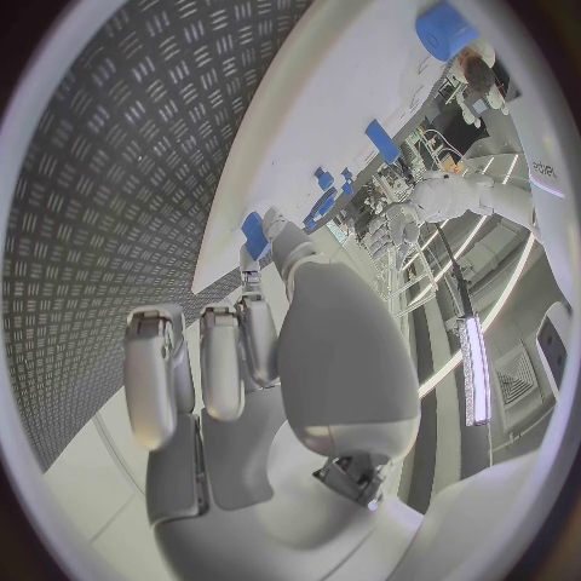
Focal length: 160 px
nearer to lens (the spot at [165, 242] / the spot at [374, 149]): The spot at [165, 242]
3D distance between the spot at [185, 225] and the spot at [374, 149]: 12.5 in
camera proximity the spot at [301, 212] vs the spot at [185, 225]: The spot at [185, 225]
